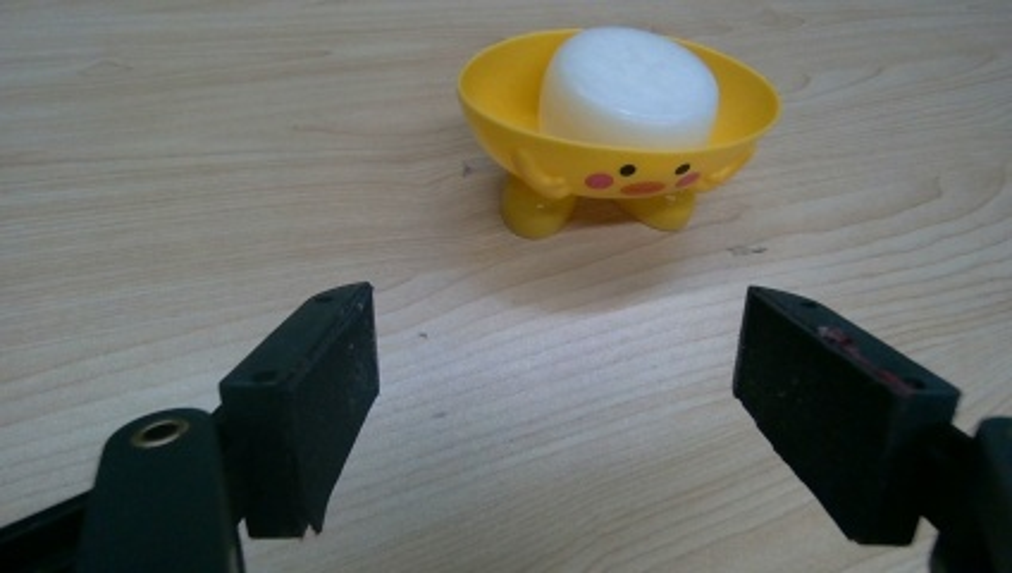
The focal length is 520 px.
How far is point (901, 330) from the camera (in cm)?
21.9
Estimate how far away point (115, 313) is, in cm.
17.5
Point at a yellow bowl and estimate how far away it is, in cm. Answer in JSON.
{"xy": [564, 170], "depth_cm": 18.0}
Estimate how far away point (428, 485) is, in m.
0.16
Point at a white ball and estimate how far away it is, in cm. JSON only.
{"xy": [631, 94], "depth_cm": 17.9}
